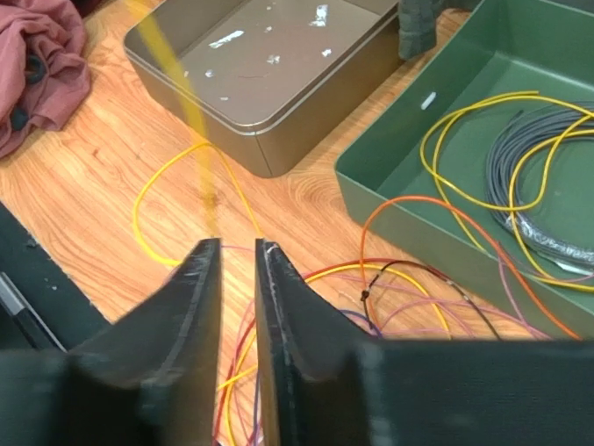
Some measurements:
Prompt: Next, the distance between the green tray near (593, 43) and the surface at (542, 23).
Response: approx. 3.5 cm

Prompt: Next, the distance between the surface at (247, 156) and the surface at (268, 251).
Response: approx. 28.6 cm

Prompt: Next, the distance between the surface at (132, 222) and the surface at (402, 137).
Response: approx. 21.4 cm

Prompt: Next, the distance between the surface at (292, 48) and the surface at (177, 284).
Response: approx. 41.9 cm

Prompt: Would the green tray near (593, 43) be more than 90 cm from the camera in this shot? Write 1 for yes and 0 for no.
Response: 0

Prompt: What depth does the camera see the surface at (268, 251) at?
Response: approx. 13.8 cm

